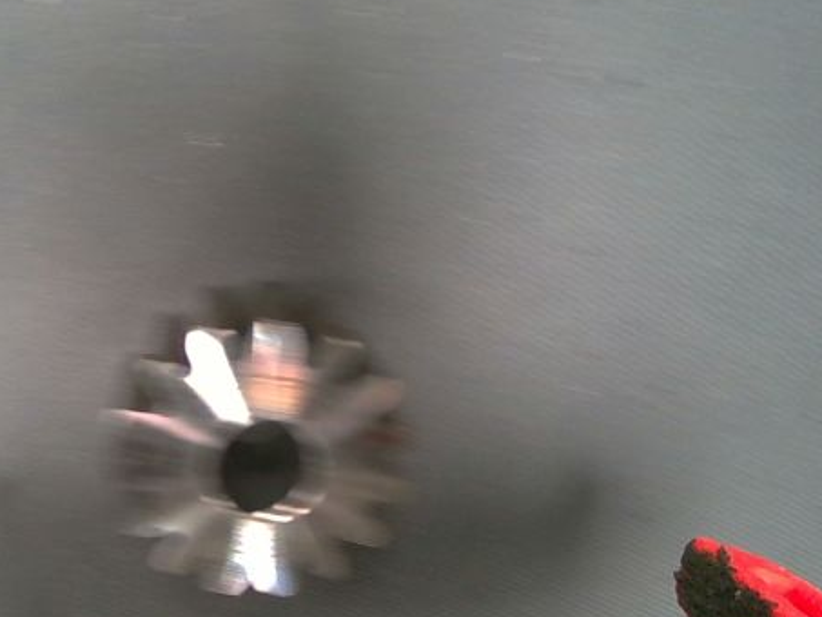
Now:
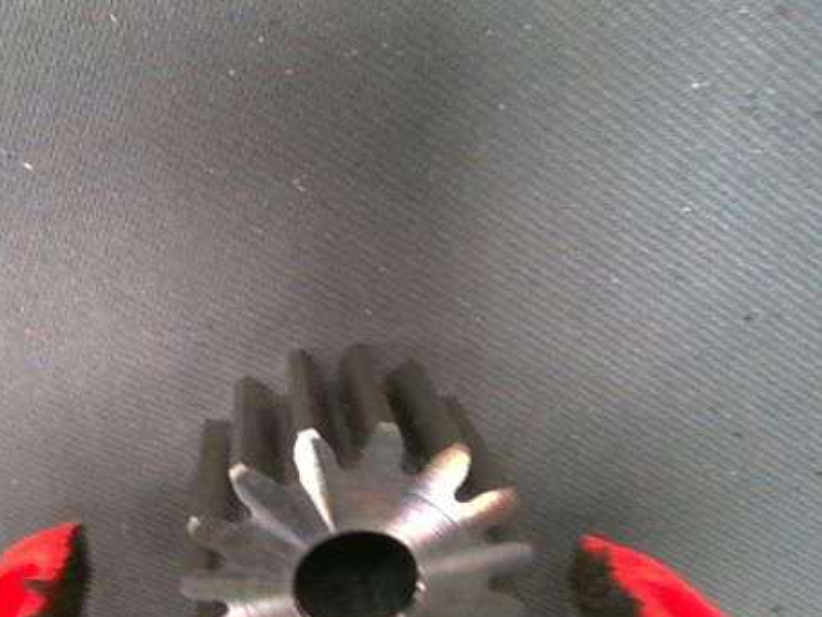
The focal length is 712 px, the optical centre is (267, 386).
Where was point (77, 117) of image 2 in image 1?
[19, 82]
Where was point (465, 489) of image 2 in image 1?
[357, 376]
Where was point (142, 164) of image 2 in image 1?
[76, 123]
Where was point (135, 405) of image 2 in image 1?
[74, 341]
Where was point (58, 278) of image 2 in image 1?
[4, 225]
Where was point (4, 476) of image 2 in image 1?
out of view
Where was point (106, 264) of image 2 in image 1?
[46, 211]
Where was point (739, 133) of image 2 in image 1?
[572, 97]
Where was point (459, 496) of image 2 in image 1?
[351, 382]
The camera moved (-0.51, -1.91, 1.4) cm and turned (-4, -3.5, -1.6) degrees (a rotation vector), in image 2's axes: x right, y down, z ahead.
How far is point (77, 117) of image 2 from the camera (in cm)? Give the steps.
In image 1: (19, 82)
Lens distortion: small
Without the rotation = (19, 82) rotated by (4, 3.5, 1.6) degrees = (69, 21)
Disparity in y = 21 - 117 = -96 px
Pixels from centre = 21 - 386 = -365 px
Depth = (focal length × move down - pixels from centre × move ahead) / disparity = (712 × (-1.91) - (-365) × 1.4) / (-96) = (-1359.92 - (-511)) / (-96) = -848.92 / (-96) = 8.8 cm
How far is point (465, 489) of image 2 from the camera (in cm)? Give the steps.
In image 1: (357, 376)
Lens distortion: small
Without the rotation = (357, 376) rotated by (4, 3.5, 1.6) degrees = (403, 329)
Disparity in y = 329 - 489 = -160 px
Pixels from centre = 329 - 386 = -57 px
Depth = (focal length × move down - pixels from centre × move ahead) / disparity = (712 × (-1.91) - (-57) × 1.4) / (-160) = (-1359.92 - (-79.8)) / (-160) = -1280.12 / (-160) = 8.0 cm
